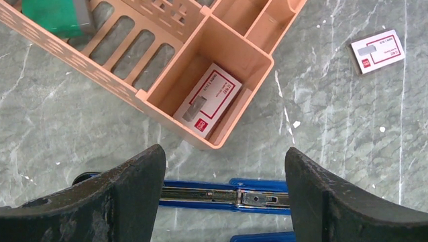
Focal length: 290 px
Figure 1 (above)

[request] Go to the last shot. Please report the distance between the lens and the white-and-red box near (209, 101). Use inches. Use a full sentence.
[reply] The camera's distance to the white-and-red box near (209, 101) comes out to 11.2 inches.
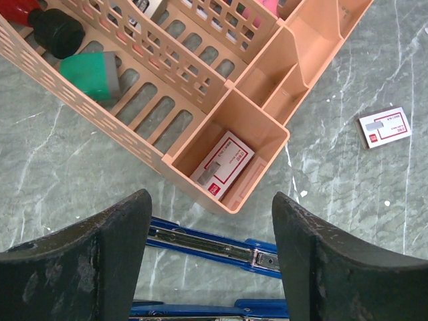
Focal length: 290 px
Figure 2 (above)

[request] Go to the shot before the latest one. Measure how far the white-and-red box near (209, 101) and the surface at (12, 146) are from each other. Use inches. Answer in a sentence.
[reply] The distance from the white-and-red box near (209, 101) to the surface at (12, 146) is 7.1 inches.
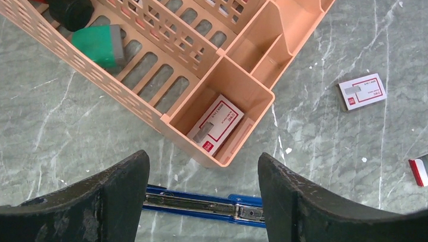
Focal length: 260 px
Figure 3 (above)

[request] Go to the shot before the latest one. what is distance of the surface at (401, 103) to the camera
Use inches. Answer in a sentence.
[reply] The surface at (401, 103) lies at roughly 14.7 inches from the camera.
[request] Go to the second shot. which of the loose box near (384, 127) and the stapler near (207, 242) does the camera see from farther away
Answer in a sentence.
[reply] From the camera's viewpoint, the farther of the loose box near (384, 127) and the stapler near (207, 242) is the loose box.
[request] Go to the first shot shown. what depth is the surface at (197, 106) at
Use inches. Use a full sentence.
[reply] The camera's distance to the surface at (197, 106) comes out to 11.1 inches.
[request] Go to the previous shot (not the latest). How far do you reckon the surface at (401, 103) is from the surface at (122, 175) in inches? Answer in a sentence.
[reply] A straight line from the surface at (401, 103) to the surface at (122, 175) would be 14.3 inches long.
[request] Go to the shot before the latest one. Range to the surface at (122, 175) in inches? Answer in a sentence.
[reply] The camera is separated from the surface at (122, 175) by 11.5 inches.
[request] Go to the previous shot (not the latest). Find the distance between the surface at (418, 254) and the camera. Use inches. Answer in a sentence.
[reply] The distance between the lens and the surface at (418, 254) is 13.4 inches.
